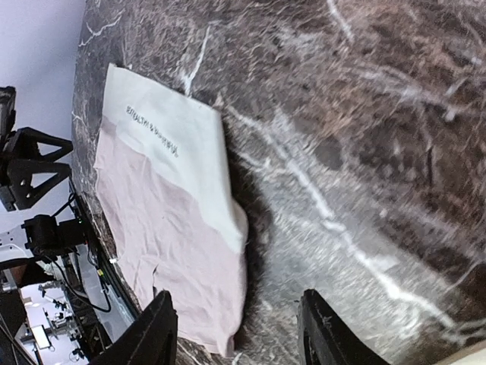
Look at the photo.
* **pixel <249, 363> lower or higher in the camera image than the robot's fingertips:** lower
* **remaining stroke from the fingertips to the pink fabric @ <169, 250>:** 5 in
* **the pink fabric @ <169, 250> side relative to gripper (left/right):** left
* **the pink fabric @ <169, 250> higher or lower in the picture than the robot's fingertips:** higher
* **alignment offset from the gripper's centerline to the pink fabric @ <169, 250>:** left by 3 in / down by 3 in
